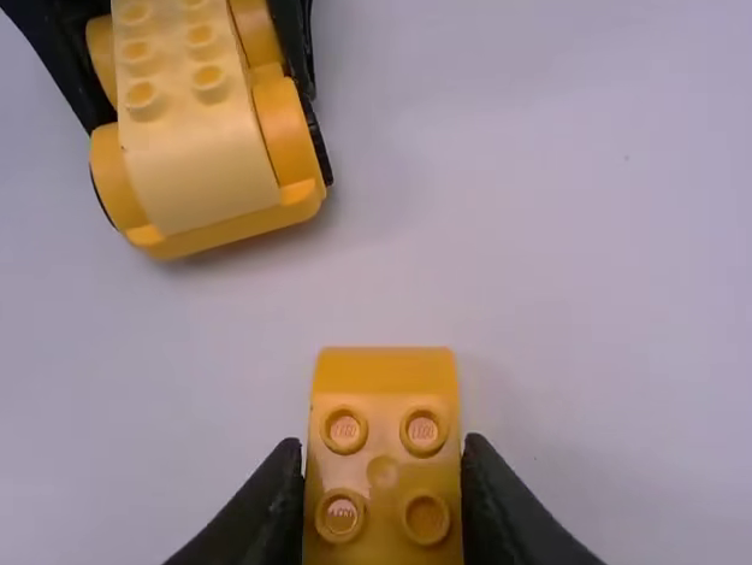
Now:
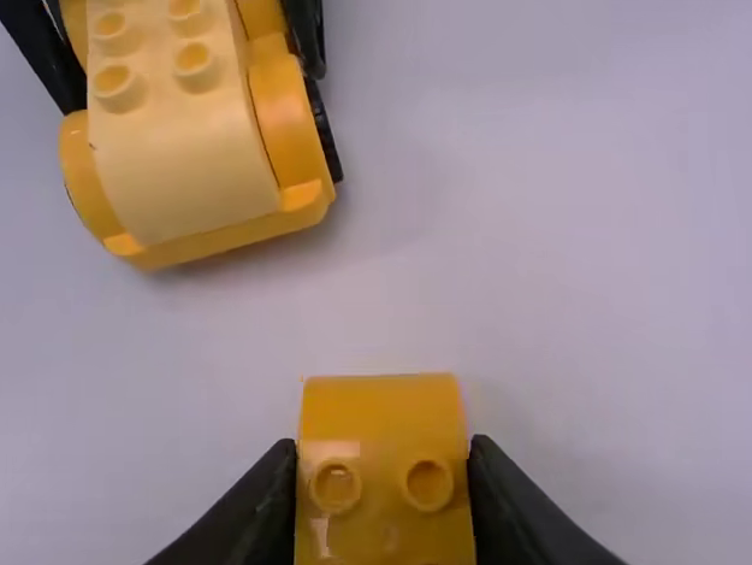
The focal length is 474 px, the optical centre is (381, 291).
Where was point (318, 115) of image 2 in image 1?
[311, 124]
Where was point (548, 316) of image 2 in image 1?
[518, 290]
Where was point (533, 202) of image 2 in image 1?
[503, 195]
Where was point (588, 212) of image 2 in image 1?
[552, 202]
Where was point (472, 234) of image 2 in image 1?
[449, 223]
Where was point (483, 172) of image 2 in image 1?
[458, 171]
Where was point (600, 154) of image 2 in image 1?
[561, 153]
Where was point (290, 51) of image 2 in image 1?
[286, 75]
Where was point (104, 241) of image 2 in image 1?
[127, 233]
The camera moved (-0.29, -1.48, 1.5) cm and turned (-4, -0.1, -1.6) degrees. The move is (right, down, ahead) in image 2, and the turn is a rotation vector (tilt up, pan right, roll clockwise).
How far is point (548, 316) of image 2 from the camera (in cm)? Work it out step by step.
In image 1: (518, 290)
Lens distortion: small
With the camera's turn undone = (518, 290) rotated by (4, 0.1, 1.6) degrees = (520, 261)
Shift in y = 261 - 316 = -55 px
Pixels from centre = 261 - 291 = -30 px
Depth = (focal length × move down - pixels from centre × move ahead) / shift = (474 × (-1.48) - (-30) × 1.5) / (-55) = (-701.52 - (-45)) / (-55) = -656.52 / (-55) = 11.9 cm
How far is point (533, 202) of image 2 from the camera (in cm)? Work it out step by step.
In image 1: (503, 195)
Lens distortion: small
With the camera's turn undone = (503, 195) rotated by (4, 0.1, 1.6) degrees = (509, 163)
Shift in y = 163 - 202 = -39 px
Pixels from centre = 163 - 291 = -128 px
Depth = (focal length × move down - pixels from centre × move ahead) / shift = (474 × (-1.48) - (-128) × 1.5) / (-39) = (-701.52 - (-192)) / (-39) = -509.52 / (-39) = 13.1 cm
